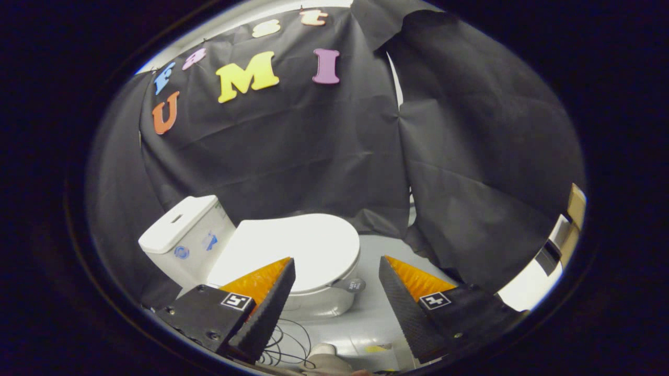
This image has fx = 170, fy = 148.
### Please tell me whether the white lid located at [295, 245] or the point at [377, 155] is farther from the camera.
the point at [377, 155]

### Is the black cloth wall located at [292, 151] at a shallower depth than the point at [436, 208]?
no

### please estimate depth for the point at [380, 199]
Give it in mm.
1166 mm

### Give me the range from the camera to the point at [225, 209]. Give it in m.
1.094 m

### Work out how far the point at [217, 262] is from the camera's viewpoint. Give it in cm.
37.7 cm

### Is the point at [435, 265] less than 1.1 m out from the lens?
yes

